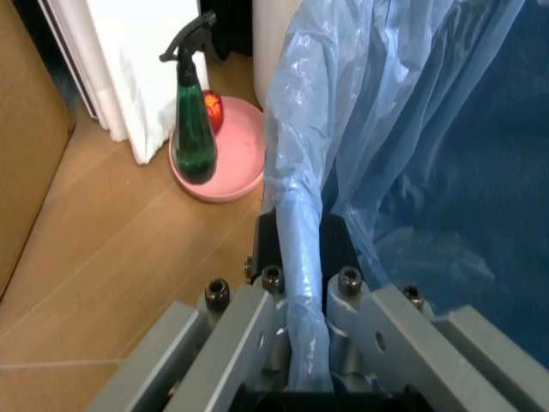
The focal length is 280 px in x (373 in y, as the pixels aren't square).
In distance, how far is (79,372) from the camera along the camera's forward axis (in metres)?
0.399

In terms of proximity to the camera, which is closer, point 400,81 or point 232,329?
point 232,329

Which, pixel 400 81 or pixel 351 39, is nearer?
pixel 351 39

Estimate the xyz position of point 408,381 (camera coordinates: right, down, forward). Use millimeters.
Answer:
(34, 33, 70)

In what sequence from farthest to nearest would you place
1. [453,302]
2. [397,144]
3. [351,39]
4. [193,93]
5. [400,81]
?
1. [193,93]
2. [453,302]
3. [397,144]
4. [400,81]
5. [351,39]

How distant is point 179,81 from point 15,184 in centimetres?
30.2

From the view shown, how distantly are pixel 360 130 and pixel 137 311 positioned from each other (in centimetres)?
40.9

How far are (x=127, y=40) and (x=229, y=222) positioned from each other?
27.8 centimetres

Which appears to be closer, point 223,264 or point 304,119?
point 304,119

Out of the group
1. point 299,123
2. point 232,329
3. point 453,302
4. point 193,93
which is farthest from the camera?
point 193,93

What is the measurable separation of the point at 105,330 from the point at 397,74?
46.7 centimetres

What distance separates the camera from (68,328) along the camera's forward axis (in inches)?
16.70

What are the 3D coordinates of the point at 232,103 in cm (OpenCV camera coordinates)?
(-9.1, -17.4, 62.5)

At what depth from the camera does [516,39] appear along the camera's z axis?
162 millimetres

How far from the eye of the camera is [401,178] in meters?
0.227

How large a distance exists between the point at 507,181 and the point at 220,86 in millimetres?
605

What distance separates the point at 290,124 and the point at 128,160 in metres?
0.544

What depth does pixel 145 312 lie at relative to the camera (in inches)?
17.31

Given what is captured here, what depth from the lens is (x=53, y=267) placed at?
0.464 metres

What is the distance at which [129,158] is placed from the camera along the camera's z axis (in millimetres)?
566

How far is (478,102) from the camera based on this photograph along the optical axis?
19.0 cm

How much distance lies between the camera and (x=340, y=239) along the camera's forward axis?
12.1 cm

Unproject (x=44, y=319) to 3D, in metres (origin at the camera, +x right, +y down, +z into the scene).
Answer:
(-0.357, 0.131, 0.429)
